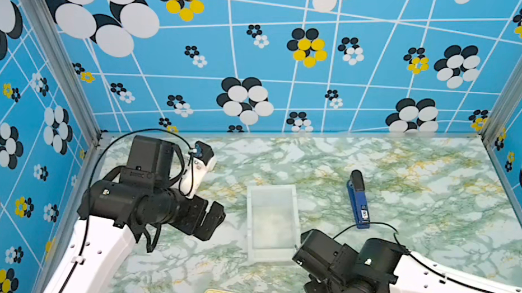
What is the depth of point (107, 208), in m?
0.51
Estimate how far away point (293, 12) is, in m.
0.97
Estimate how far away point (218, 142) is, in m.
1.21
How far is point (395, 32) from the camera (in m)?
1.01
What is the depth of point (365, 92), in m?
1.16
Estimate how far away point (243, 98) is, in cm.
117.2
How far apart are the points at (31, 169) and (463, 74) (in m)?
1.11
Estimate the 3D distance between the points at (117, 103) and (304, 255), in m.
0.81
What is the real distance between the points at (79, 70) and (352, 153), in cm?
77.9
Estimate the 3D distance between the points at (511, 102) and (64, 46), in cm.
119.2
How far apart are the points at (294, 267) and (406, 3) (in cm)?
66.9
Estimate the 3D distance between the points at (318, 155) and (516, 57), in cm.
56.1
